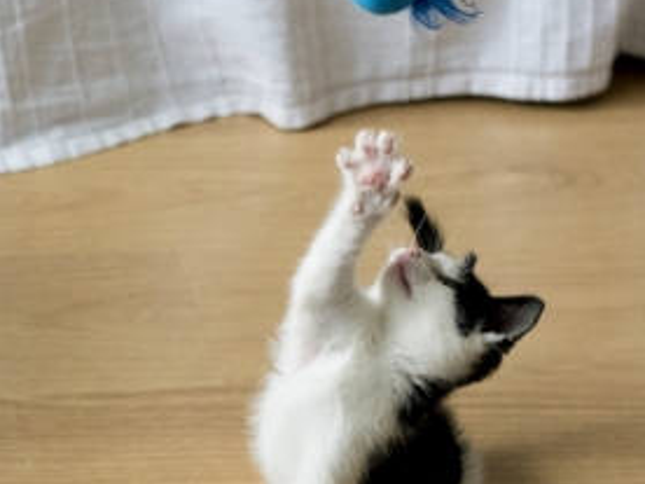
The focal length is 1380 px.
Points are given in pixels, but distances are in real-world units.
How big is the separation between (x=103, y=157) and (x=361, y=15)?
31cm

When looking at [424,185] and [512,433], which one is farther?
[424,185]

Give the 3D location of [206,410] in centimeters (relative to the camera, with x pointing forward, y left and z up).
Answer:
(109, 9, -13)

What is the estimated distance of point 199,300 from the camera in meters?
1.22

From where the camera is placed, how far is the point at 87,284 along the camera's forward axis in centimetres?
124

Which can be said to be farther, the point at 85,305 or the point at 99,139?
the point at 99,139

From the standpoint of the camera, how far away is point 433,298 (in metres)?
0.91

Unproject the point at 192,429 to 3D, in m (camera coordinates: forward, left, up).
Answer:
(1.07, 0.10, -0.15)

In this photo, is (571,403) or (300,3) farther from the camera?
(300,3)

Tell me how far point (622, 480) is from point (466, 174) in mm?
464

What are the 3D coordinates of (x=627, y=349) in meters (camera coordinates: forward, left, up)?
(1.17, -0.26, -0.09)

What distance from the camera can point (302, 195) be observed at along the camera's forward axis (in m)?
1.37

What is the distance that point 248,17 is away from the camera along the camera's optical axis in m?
1.43

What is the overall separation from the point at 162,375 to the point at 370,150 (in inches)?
13.7

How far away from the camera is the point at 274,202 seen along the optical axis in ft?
4.47

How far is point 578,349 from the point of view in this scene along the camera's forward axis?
46.3 inches

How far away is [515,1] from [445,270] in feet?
2.14

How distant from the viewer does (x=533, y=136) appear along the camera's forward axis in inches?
58.7

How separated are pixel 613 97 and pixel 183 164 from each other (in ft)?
1.66

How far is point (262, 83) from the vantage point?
148 centimetres

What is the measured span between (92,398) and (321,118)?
1.68 ft
